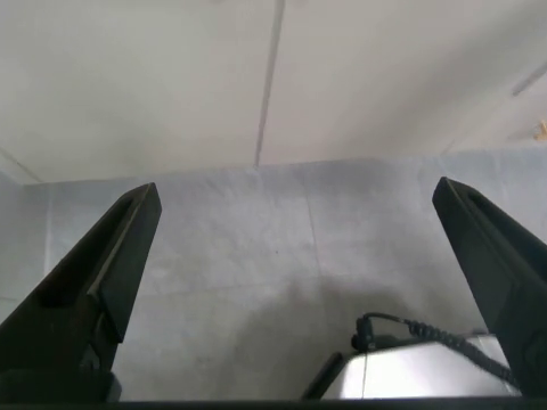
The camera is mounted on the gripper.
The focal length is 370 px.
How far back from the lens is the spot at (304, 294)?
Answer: 76.1 cm
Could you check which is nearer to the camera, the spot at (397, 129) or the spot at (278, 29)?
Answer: The spot at (278, 29)
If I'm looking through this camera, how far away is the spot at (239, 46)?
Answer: 39.6 cm
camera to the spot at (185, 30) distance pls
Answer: 36.5 cm
